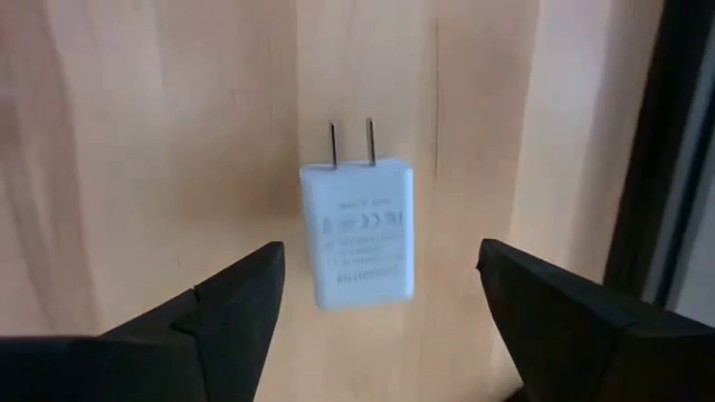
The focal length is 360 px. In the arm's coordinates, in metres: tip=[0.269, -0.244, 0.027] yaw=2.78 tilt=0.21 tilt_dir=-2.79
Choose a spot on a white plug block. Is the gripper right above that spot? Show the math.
White plug block: at (358, 251)
Spot straight below the gripper: (380, 244)
Offset right in the picture ~ -0.007 m
Offset up in the picture ~ -0.003 m
Picture right, in the arm's axes = (cos(yaw), sin(yaw)) = (cos(2.78), sin(2.78)) = (-0.935, 0.354)
Picture up, in the arm's axes = (-sin(yaw), cos(yaw)) = (-0.354, -0.935)
Move = offset right * picture right + offset up * picture up = -0.007 * (-0.935, 0.354) + (-0.003) * (-0.354, -0.935) = (0.008, 0.000) m
New position = tip + move = (0.269, -0.244) + (0.008, 0.000) = (0.277, -0.244) m
Length of the move = sqrt(0.008**2 + 0.000**2) = 0.008 m
Lined up (within 0.02 m)? 0.008 < 0.02, so yes
